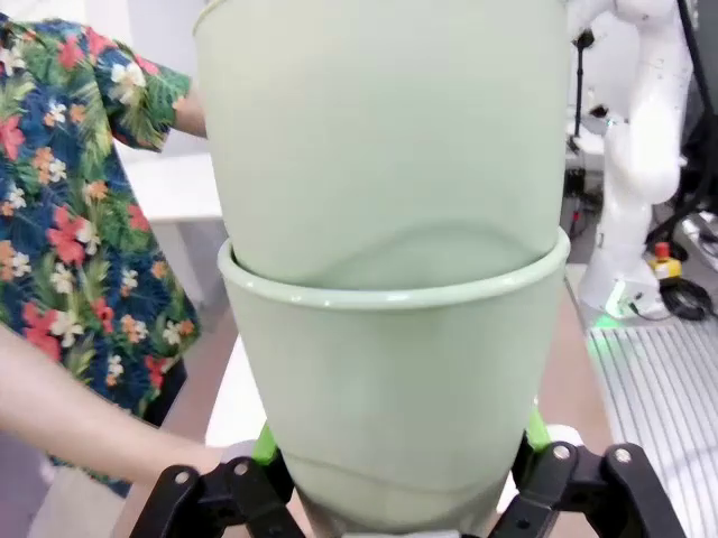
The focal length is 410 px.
Q: Can you estimate how far the bottom green cup at pixel (392, 391) is from the point at (624, 296)? Answer in a sentence.
A: My estimate is 90.9 centimetres.
Q: Can you estimate how far the point at (544, 510) is from the point at (123, 58)? Answer in a sentence.
A: My estimate is 65.6 centimetres.
Q: Can you estimate how far the point at (14, 323) is from the point at (653, 361)? Answer in a sentence.
A: My estimate is 108.3 centimetres.
Q: Can you estimate how far the point at (202, 499) is from the point at (695, 278)? Answer in a sentence.
A: My estimate is 124.0 centimetres.
Q: What's the z-distance of the bottom green cup at pixel (392, 391) from the camera? Answer in a sentence.
A: I'd estimate 7.0 centimetres.
